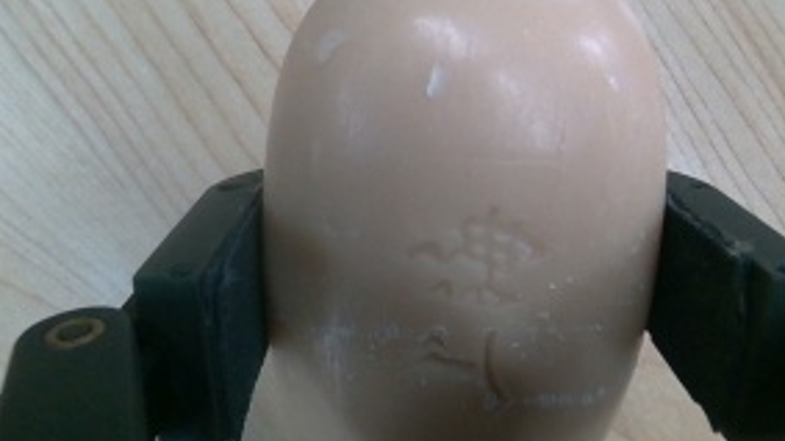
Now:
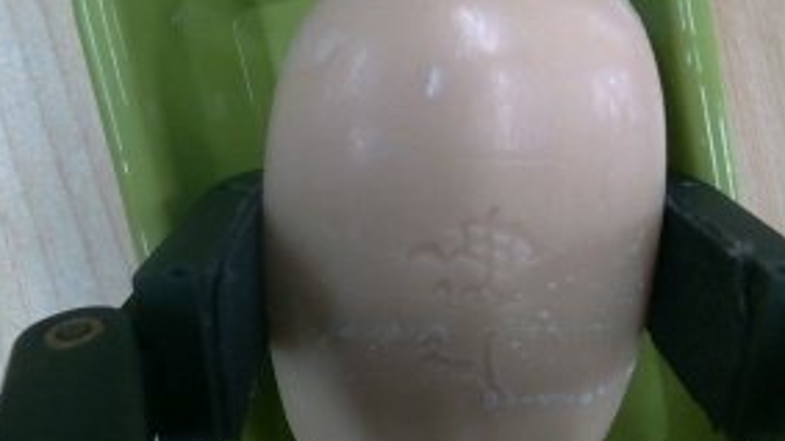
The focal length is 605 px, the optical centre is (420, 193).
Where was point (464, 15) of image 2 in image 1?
moved
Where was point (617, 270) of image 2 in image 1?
moved
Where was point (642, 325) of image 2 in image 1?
on the gripper
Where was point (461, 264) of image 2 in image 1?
moved
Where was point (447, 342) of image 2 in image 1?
moved
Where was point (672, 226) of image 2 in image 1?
on the gripper
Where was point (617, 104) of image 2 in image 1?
moved
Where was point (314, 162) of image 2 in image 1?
moved
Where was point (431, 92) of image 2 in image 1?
moved
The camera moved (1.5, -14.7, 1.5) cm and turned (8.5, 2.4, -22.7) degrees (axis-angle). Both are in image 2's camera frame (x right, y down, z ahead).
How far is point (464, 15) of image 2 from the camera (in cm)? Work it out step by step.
Same point in image 1: it moved, so can't triangulate
Estimated depth: about 7.2 cm
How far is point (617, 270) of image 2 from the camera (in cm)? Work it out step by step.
Same point in image 1: it moved, so can't triangulate
Estimated depth: about 8.2 cm
